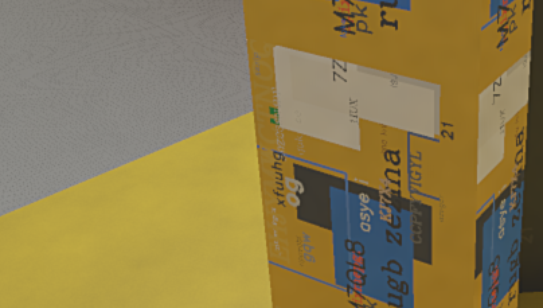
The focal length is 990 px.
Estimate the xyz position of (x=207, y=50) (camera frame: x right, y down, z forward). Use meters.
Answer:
(-0.167, -0.272, 2.617)

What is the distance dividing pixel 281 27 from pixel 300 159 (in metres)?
0.050

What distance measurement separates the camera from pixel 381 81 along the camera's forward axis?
0.312 m

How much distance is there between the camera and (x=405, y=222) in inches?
13.12

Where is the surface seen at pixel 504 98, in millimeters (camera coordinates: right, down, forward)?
(74, -17, 308)

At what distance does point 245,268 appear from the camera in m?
0.438

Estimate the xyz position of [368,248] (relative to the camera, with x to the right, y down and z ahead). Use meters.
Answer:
(0.035, 0.033, 0.350)

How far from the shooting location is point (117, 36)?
2739mm

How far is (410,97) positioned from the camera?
30.8cm

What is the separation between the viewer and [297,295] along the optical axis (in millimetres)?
386

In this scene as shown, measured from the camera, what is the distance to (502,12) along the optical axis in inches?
11.41

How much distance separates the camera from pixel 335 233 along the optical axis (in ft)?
1.171

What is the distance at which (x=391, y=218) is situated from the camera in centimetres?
33.6
